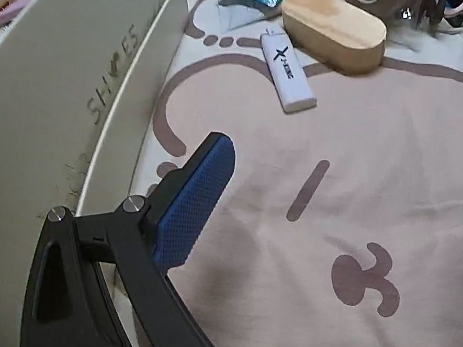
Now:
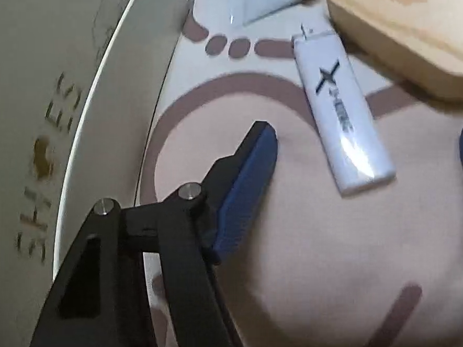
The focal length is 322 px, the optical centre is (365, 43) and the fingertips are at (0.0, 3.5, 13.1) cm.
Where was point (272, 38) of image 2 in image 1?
[247, 37]
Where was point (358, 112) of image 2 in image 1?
[297, 71]
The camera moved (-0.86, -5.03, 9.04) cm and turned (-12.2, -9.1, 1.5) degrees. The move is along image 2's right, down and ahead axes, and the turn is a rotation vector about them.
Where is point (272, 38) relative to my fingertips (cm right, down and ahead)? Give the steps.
Same point in image 1: (247, 37)
Lens distortion: small
With the camera's turn undone = (247, 37) rotated by (12.2, 9.1, -1.5) degrees = (299, -29)
Disparity in y = -29 - 38 = -67 px
Pixels from centre = -29 - 43 = -72 px
Depth = (focal length * move down - pixels from centre * move ahead) / disparity = (322 * (-5.03) - (-72) * 9.04) / (-67) = (-1619.66 - (-650.88)) / (-67) = -968.78 / (-67) = 14.5 cm
Right of the camera = (x - centre x) * depth / focal length = (272 - 365) * 14.5 / 322 = -4.2 cm
Down from the camera = (y - centre y) * depth / focal length = (38 - 43) * 14.5 / 322 = -0.2 cm
From the fingertips = (right, down, depth) - fingertips = (-4.2, -0.2, 14.5) - (0.0, 3.5, 13.1) = (-4.2, -3.7, 1.4) cm
Between the fingers? no
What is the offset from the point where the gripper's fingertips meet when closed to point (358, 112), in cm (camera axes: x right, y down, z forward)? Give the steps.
Same point in image 1: (297, 71)
Lens distortion: small
With the camera's turn undone = (297, 71) rotated by (12.2, 9.1, -1.5) degrees = (349, 3)
Disparity in y = 3 - 112 = -109 px
Pixels from centre = 3 - 43 = -40 px
Depth = (focal length * move down - pixels from centre * move ahead) / disparity = (322 * (-5.03) - (-40) * 9.04) / (-109) = (-1619.66 - (-361.6)) / (-109) = -1258.06 / (-109) = 11.5 cm
Right of the camera = (x - centre x) * depth / focal length = (358 - 365) * 11.5 / 322 = -0.2 cm
Down from the camera = (y - centre y) * depth / focal length = (112 - 43) * 11.5 / 322 = 2.5 cm
From the fingertips = (right, down, depth) - fingertips = (-0.2, 2.5, 11.5) - (0.0, 3.5, 13.1) = (-0.2, -1.0, -1.6) cm
Between the fingers? maybe
